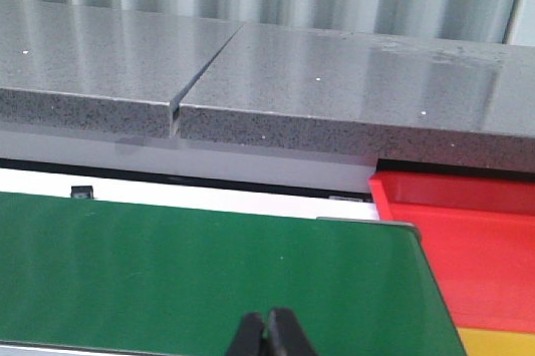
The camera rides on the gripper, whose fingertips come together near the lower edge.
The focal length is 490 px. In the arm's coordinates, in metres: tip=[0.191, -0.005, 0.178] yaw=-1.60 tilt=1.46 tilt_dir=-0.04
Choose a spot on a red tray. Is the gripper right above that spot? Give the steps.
Red tray: at (505, 244)
Going straight down, the gripper lands: below the picture
Error right in the picture ≈ 0.240 m
Error up in the picture ≈ 0.340 m
Picture right, in the arm's axes = (cos(yaw), sin(yaw)) = (cos(-1.60), sin(-1.60)) = (-0.029, -1.000)
Picture up, in the arm's axes = (-sin(yaw), cos(yaw)) = (1.000, -0.029)
Move = error right × picture right + error up × picture up = 0.240 × (-0.029, -1.000) + 0.340 × (1.000, -0.029) = (0.333, -0.250) m
Goal = tip + move = (0.191, -0.005) + (0.333, -0.250) = (0.524, -0.255) m
Distance to move = √(0.333² + (-0.250)²) = 0.416 m
Lined up (within 0.02 m)? 0.416 ≥ 0.02, so no
